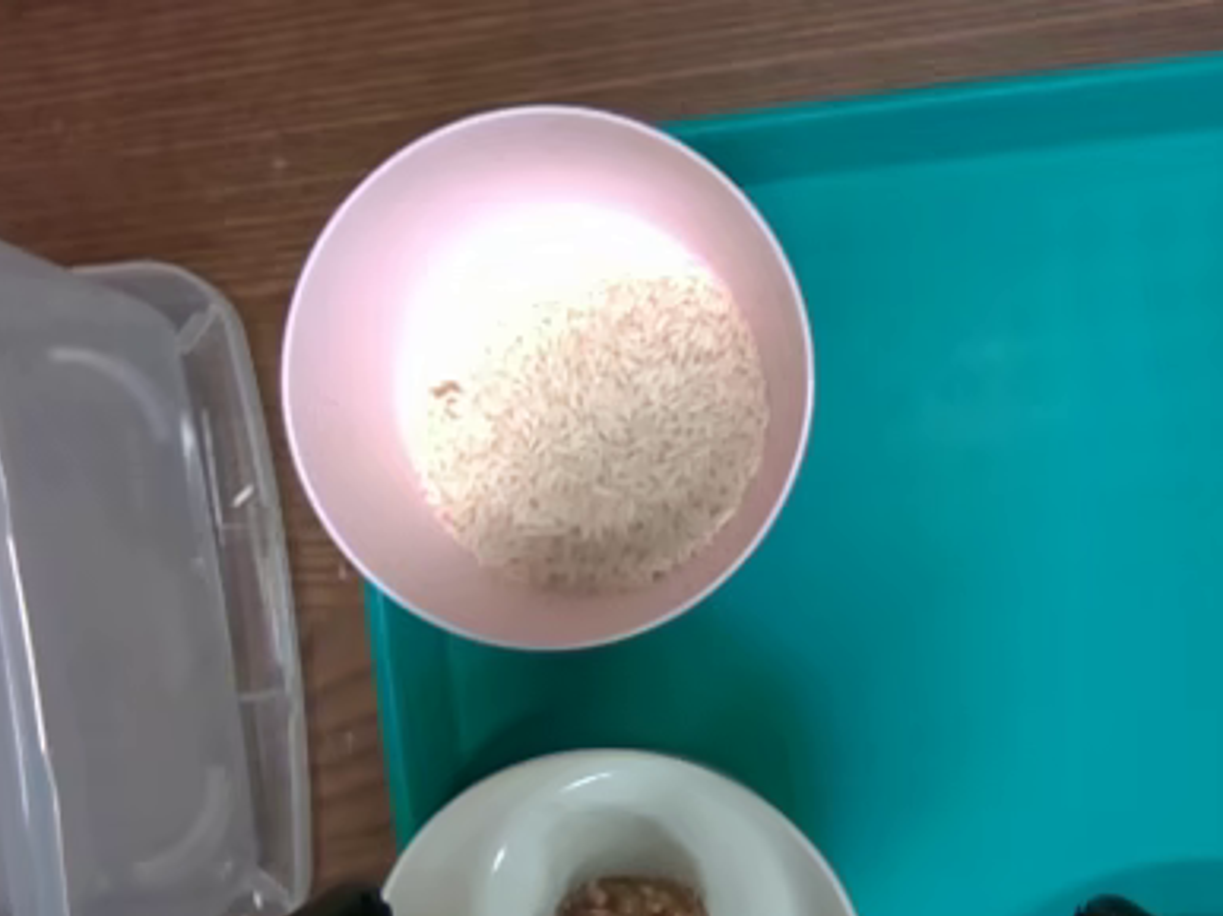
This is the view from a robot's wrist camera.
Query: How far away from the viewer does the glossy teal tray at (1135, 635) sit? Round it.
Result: roughly 27 cm
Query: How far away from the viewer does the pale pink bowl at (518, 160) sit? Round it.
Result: roughly 23 cm
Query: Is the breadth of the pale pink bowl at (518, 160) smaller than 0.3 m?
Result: yes
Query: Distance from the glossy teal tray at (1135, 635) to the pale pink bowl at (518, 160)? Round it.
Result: roughly 19 cm
